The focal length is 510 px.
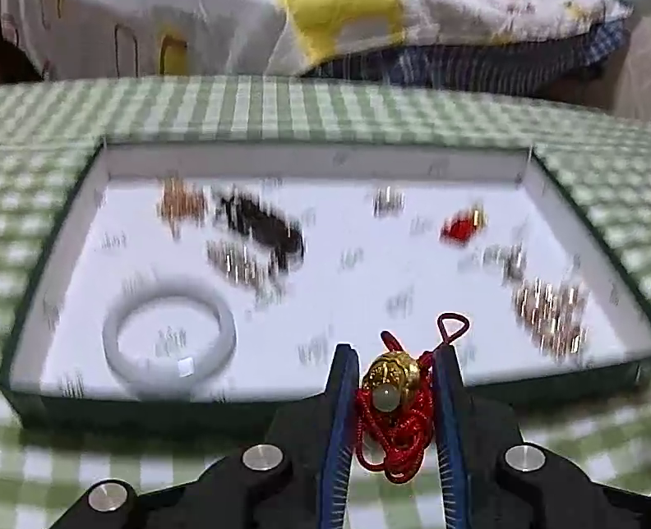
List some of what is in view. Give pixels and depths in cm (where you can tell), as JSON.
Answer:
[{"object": "pale jade bangle", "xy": [168, 337]}, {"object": "bed", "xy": [297, 3], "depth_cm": 55.1}, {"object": "green jewelry tray", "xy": [287, 323], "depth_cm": 26.6}, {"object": "gold bead", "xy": [391, 406], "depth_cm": 11.4}]

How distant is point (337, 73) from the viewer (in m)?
0.629

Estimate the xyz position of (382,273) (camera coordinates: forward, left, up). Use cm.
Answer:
(30.0, -3.4, -0.6)

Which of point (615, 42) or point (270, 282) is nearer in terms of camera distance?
point (270, 282)

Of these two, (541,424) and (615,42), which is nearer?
(541,424)

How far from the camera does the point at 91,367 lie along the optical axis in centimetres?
23.2

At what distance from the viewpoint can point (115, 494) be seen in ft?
0.240

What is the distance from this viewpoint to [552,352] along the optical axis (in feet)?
0.845

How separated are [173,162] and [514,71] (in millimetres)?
936

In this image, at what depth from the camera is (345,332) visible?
0.264m

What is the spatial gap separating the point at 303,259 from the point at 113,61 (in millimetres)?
795

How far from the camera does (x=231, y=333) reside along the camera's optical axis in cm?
25.0

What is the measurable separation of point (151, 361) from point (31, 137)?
0.318 m

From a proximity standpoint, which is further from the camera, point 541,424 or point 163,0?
point 163,0

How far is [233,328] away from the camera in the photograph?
0.253 m

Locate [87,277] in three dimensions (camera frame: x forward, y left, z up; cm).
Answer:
(27.8, 14.2, -0.9)

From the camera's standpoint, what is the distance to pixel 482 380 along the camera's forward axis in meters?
0.203

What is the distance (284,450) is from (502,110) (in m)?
0.554
